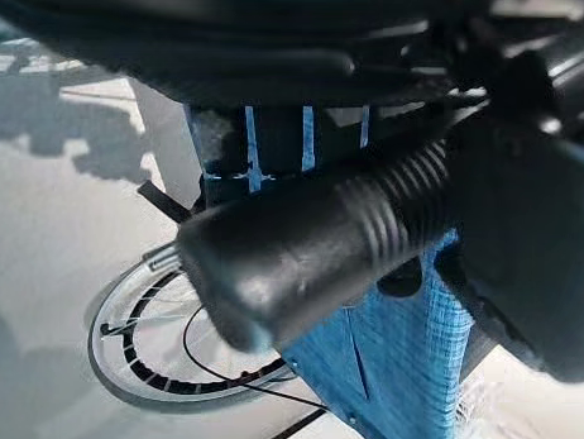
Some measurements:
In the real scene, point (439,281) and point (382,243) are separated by 2.7 inches, point to point.
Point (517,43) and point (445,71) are 0.5 inches apart.
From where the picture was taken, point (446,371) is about 6.1 inches away.
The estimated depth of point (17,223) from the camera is 29.4 inches.
